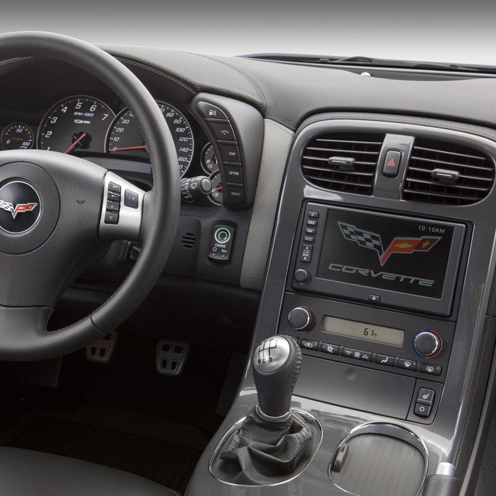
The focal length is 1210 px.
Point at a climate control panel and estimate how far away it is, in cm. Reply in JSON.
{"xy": [367, 336], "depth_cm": 143.1}
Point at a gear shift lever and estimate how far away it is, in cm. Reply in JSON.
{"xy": [270, 423], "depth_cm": 132.9}
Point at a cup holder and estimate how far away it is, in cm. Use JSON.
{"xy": [380, 463], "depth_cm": 133.0}
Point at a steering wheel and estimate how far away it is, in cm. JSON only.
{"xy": [24, 212], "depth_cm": 134.7}
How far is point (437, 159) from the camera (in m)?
1.408
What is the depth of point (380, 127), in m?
1.432
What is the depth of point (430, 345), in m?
1.391
